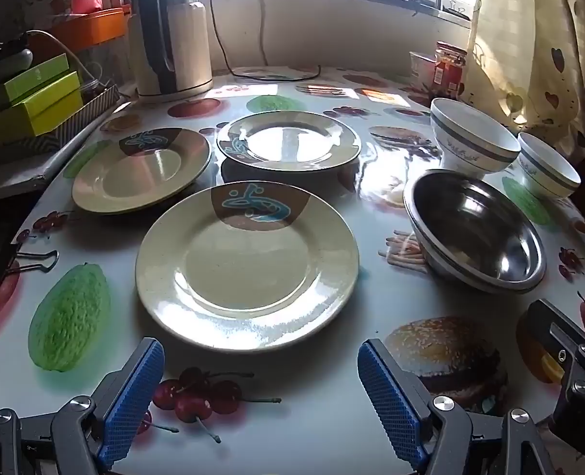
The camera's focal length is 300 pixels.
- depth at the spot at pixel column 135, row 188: 0.251 m
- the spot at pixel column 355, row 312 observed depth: 0.177 m
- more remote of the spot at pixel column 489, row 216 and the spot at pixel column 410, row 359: the spot at pixel column 489, row 216
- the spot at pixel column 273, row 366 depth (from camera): 0.150 m
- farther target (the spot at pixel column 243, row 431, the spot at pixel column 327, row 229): the spot at pixel column 327, row 229
